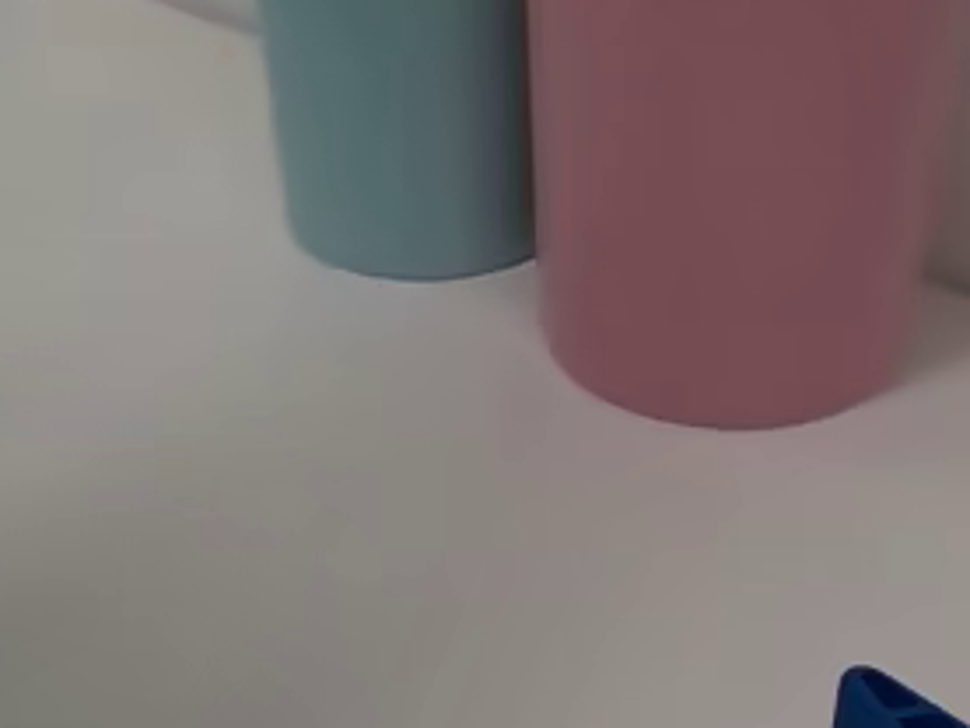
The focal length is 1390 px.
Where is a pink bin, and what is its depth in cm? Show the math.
Location: (747, 19)
Edges: (534, 77), (954, 77)
Apparent size = 954 - 534 = 420 px
True size ≈ 14.4 cm
Depth = focal length · true size / apparent size = 1390 · 14.4 / 420 = 47.7 cm
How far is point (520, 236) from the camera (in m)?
0.63
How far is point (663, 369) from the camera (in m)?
0.53
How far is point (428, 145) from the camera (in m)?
0.59
